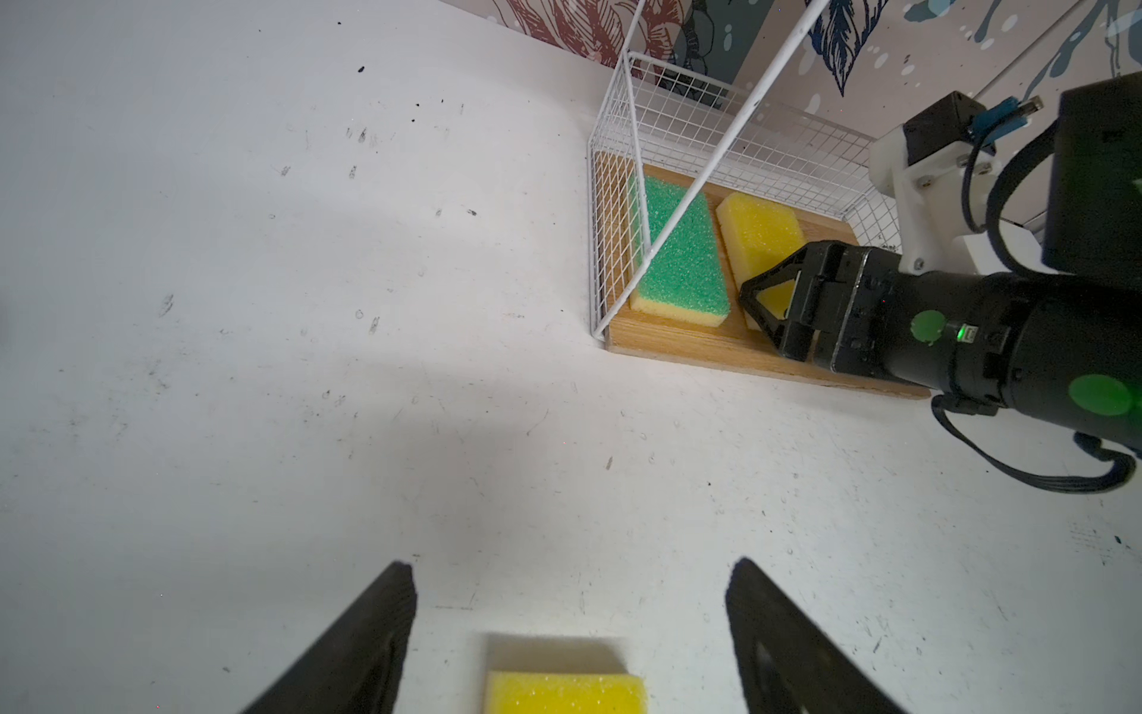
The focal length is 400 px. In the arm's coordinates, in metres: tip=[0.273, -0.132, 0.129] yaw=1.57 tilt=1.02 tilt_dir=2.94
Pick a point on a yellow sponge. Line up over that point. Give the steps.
Yellow sponge: pixel (521, 692)
Where the gripper would land: (489, 591)
Gap right in the picture ≈ 0.013 m
Gap up in the picture ≈ -0.034 m
Picture right, in the arm's axes = (cos(yaw), sin(yaw)) = (cos(1.57), sin(1.57)) = (0.001, 1.000)
Picture up, in the arm's axes = (-sin(yaw), cos(yaw)) = (-1.000, 0.001)
Move = gap right × picture right + gap up × picture up = 0.013 × (0.001, 1.000) + (-0.034) × (-1.000, 0.001) = (0.034, 0.013) m
Target = tip + move = (0.273, -0.132) + (0.034, 0.013) = (0.307, -0.119) m
Distance to move = √(0.034² + 0.013²) = 0.036 m
Lined up before moving (within 0.02 m)? 0.036 ≥ 0.02, so no
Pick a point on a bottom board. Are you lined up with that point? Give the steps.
Bottom board: pixel (735, 348)
Where the gripper would land: (489, 591)
Gap right in the picture ≈ 0.163 m
Gap up in the picture ≈ 0.143 m
Picture right, in the arm's axes = (cos(yaw), sin(yaw)) = (cos(1.57), sin(1.57)) = (0.001, 1.000)
Picture up, in the arm's axes = (-sin(yaw), cos(yaw)) = (-1.000, 0.001)
Move = gap right × picture right + gap up × picture up = 0.163 × (0.001, 1.000) + 0.143 × (-1.000, 0.001) = (-0.143, 0.163) m
Target = tip + move = (0.273, -0.132) + (-0.143, 0.163) = (0.130, 0.031) m
Distance to move = √((-0.143)² + 0.163²) = 0.217 m
Lined up (within 0.02 m)? 0.217 ≥ 0.02, so no
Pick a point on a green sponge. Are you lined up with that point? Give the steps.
Green sponge: pixel (680, 291)
Where the gripper would land: (489, 591)
Gap right in the picture ≈ 0.111 m
Gap up in the picture ≈ 0.167 m
Picture right, in the arm's axes = (cos(yaw), sin(yaw)) = (cos(1.57), sin(1.57)) = (0.001, 1.000)
Picture up, in the arm's axes = (-sin(yaw), cos(yaw)) = (-1.000, 0.001)
Move = gap right × picture right + gap up × picture up = 0.111 × (0.001, 1.000) + 0.167 × (-1.000, 0.001) = (-0.167, 0.111) m
Target = tip + move = (0.273, -0.132) + (-0.167, 0.111) = (0.106, -0.021) m
Distance to move = √((-0.167)² + 0.111²) = 0.201 m
Lined up (within 0.02 m)? 0.201 ≥ 0.02, so no
